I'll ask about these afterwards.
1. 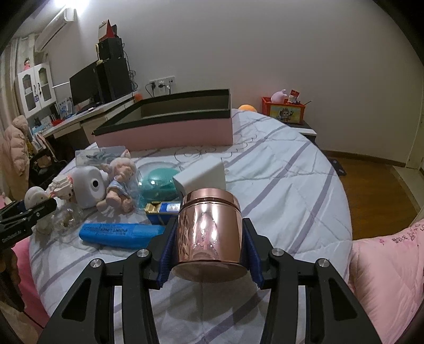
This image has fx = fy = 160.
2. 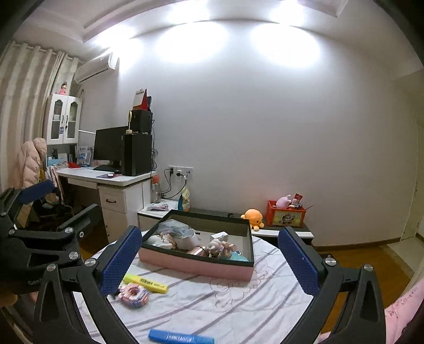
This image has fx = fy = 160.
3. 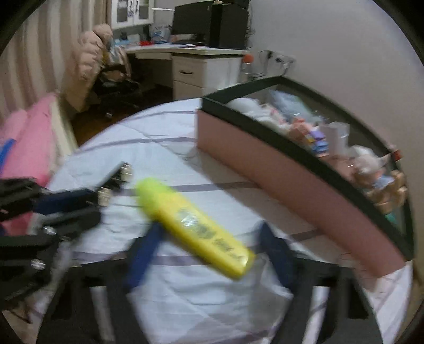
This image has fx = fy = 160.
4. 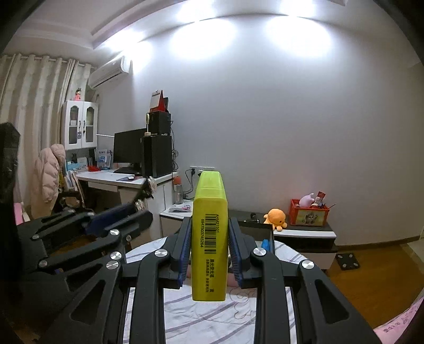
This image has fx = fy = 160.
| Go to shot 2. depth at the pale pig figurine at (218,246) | 375 mm |
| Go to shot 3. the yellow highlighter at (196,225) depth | 106 mm |
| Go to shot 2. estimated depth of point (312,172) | 1332 mm |
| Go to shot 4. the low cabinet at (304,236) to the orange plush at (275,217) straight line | 277 mm |
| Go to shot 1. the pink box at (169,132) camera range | 259 mm |
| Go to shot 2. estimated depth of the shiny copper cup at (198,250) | 373 mm |
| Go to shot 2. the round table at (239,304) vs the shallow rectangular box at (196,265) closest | the round table |
